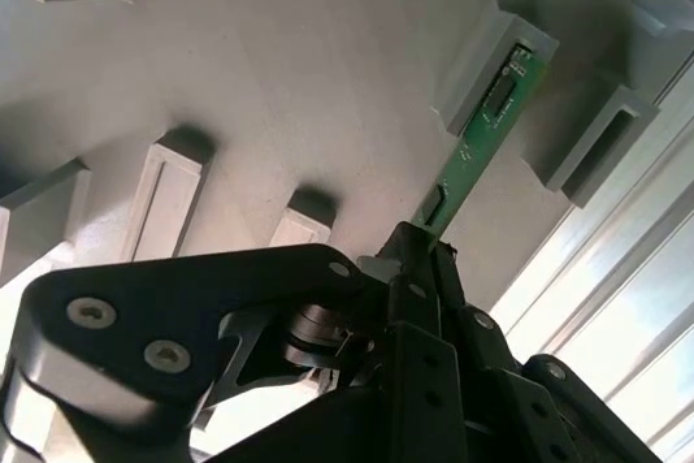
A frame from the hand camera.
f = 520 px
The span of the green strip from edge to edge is 11 mm.
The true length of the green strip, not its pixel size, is 57 mm.
